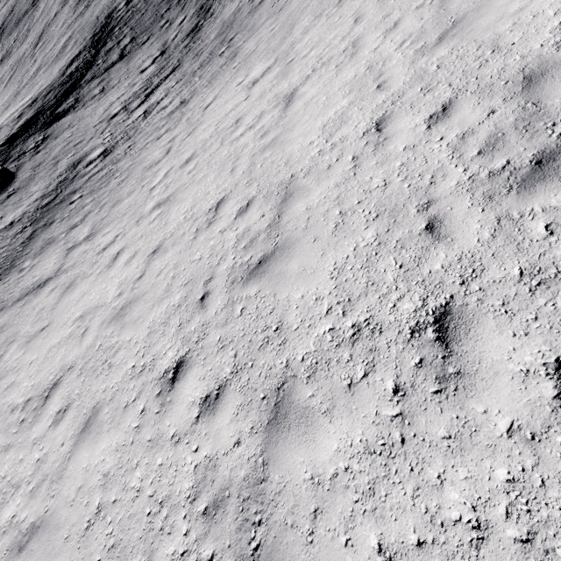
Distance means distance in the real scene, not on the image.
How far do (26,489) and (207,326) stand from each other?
452cm

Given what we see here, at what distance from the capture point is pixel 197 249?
21.9 ft

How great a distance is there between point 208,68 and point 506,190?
16.8 m

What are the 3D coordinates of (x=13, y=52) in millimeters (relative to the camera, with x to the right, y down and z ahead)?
(-49035, -41950, 51531)

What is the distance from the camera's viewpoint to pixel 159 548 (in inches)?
135

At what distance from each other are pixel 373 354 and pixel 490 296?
1357 millimetres

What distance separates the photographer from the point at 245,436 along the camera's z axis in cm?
362

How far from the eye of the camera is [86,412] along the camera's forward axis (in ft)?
18.0

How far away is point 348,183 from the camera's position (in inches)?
200

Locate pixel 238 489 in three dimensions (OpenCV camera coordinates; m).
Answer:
(-0.49, 2.48, 3.33)

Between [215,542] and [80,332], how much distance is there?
6437 mm

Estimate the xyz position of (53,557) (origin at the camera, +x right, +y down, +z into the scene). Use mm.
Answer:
(-3304, 4045, 4090)

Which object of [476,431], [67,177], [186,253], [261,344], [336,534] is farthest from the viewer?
[67,177]

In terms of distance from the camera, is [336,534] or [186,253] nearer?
[336,534]

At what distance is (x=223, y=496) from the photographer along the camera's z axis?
3.37 meters

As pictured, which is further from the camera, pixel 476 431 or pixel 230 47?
pixel 230 47

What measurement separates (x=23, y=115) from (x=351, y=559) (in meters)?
40.7

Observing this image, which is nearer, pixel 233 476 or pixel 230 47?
pixel 233 476

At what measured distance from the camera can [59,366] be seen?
22.9 feet

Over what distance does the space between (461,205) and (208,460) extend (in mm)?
4717

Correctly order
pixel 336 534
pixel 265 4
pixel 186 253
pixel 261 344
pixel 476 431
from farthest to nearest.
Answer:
pixel 265 4, pixel 186 253, pixel 261 344, pixel 336 534, pixel 476 431

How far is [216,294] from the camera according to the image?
540 cm

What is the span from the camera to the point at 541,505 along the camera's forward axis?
2094mm
